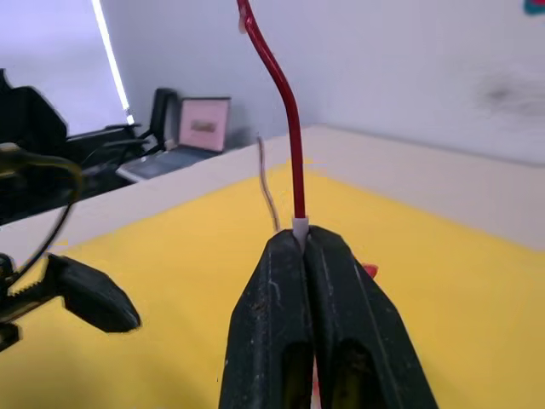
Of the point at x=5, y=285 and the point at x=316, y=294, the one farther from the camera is the point at x=5, y=285.
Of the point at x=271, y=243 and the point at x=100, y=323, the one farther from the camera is the point at x=100, y=323.
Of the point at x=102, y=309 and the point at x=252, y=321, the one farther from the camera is the point at x=102, y=309.
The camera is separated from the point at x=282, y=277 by 6.9 centimeters.
